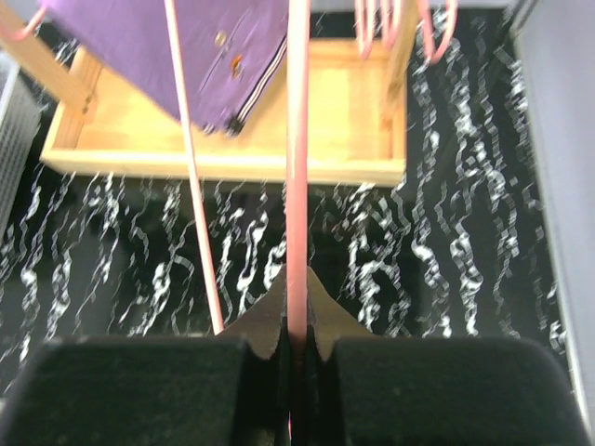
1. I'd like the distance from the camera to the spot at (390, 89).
19.5 inches
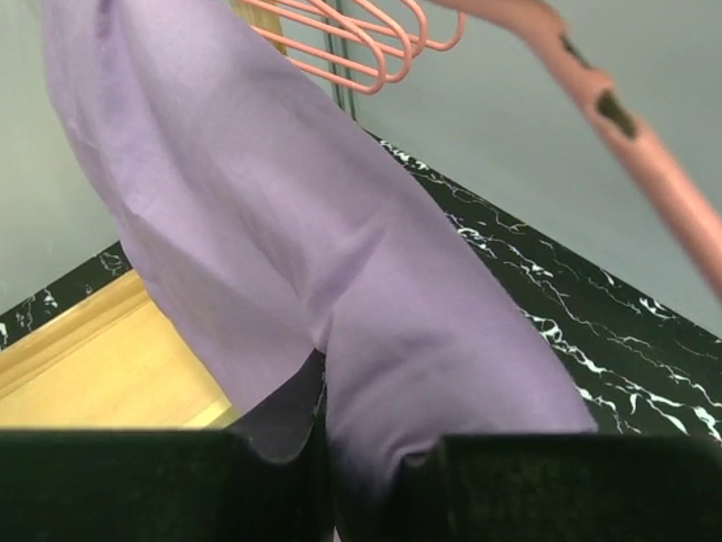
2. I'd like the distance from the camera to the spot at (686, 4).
16.6 inches
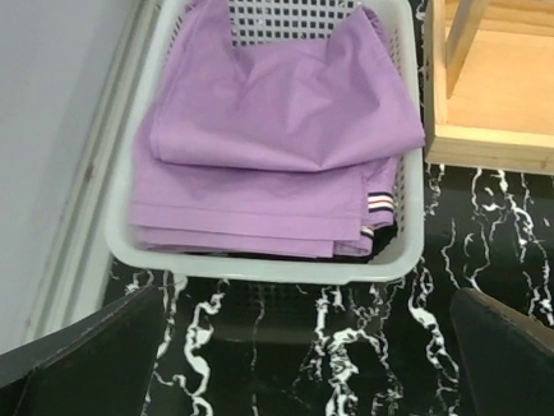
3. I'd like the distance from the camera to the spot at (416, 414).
17.1 inches
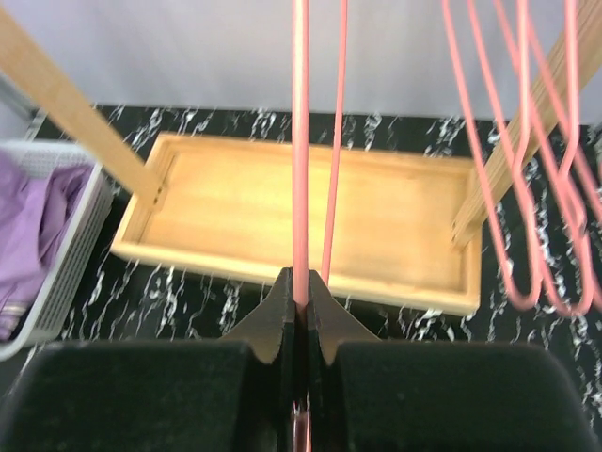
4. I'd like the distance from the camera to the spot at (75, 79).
29.6 inches
